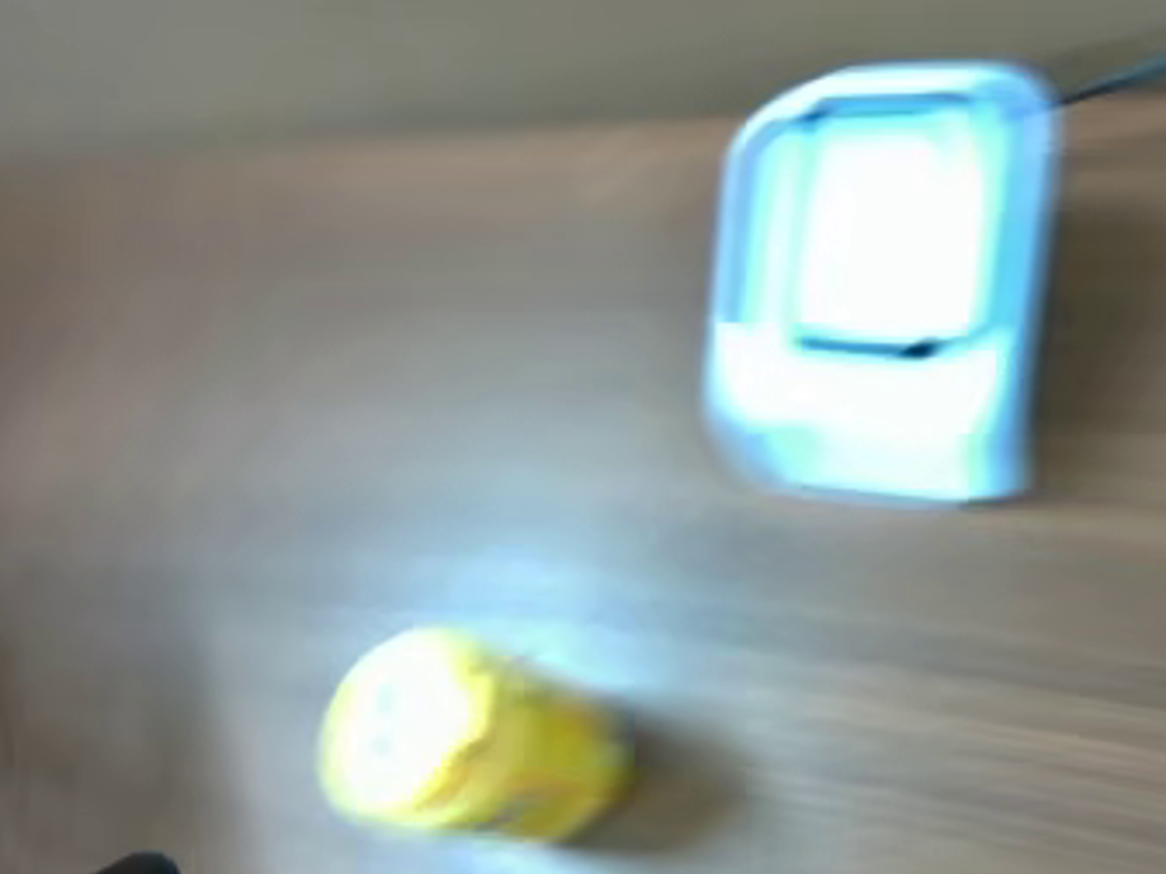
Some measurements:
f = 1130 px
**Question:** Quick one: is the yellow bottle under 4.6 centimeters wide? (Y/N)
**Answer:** N.

